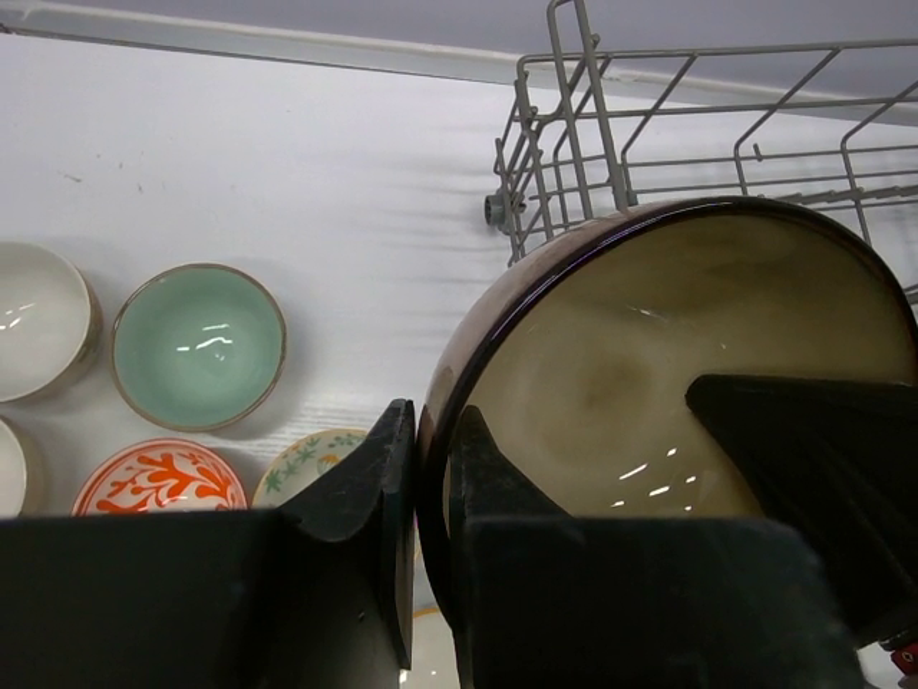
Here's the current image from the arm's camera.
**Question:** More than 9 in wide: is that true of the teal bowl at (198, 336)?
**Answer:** nope

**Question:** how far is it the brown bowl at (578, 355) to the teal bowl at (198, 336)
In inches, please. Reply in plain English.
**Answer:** That's roughly 13.7 in.

